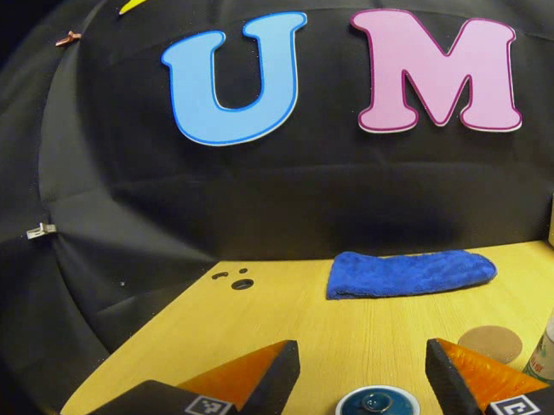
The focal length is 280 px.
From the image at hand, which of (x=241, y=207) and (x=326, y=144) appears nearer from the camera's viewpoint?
(x=326, y=144)

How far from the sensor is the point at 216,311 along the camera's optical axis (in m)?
0.510

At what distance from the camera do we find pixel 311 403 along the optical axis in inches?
9.31

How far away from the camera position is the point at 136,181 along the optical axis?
0.666 metres

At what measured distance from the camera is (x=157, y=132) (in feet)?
1.952

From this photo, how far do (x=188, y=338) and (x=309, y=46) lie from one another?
655 mm

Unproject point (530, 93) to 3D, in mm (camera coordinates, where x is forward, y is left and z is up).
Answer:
(329, -498, 294)

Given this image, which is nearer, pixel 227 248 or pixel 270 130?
pixel 270 130

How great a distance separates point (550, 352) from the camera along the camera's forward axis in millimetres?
95

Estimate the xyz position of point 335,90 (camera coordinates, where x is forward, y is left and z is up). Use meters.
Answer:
(0.473, -0.099, 0.259)

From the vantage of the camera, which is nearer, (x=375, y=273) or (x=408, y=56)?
(x=408, y=56)

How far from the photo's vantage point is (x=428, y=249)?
547 millimetres

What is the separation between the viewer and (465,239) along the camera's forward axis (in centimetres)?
50.6

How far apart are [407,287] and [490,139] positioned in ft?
1.264

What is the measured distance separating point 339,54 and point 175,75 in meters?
0.363

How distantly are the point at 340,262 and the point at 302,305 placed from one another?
0.153 m

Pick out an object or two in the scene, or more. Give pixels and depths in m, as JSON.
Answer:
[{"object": "round brown coaster", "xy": [489, 343], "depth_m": 0.234}, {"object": "table", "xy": [322, 326], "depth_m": 0.402}, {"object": "folded blue cloth", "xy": [408, 273], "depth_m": 0.477}]

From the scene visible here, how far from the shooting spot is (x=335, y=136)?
1.670 ft
